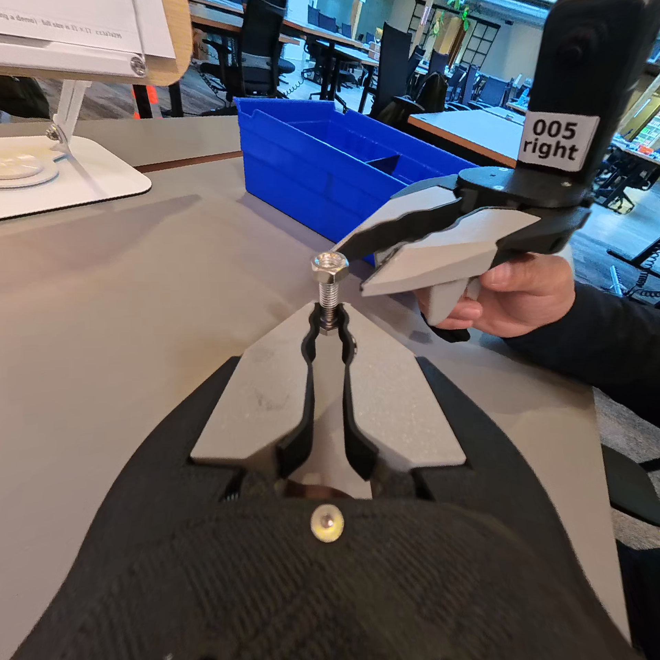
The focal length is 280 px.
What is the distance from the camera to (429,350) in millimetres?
269

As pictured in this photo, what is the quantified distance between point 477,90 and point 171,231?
670.8cm

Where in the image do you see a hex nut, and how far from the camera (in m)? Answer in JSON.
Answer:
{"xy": [329, 266], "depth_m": 0.124}

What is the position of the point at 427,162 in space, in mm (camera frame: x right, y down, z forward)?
(148, -255, 422)

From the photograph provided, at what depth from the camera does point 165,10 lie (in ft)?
0.833

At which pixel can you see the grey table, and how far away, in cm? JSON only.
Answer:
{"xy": [143, 303], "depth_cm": 22.5}

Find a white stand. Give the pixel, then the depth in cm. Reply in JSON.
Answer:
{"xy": [71, 178], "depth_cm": 30.7}

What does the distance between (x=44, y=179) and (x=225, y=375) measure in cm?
37.1

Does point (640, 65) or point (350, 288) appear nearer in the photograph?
point (640, 65)

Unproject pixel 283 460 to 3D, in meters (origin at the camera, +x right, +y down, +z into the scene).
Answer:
(-0.012, 0.033, 0.070)

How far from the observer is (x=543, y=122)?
6.42 inches

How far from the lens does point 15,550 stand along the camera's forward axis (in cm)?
12.2

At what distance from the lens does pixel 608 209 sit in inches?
181.12

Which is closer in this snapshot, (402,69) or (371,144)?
(371,144)

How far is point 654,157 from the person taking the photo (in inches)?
160.58

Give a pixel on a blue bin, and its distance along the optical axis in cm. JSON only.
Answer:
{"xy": [321, 171], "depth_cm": 30.7}

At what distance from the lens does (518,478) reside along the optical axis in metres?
0.061

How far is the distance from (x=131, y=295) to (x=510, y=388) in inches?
13.60

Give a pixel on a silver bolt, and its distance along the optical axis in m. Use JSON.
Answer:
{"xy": [328, 294], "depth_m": 0.132}

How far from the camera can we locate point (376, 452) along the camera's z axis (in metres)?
0.067

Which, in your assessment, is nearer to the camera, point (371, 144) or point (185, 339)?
point (185, 339)

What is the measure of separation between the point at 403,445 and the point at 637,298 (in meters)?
3.530
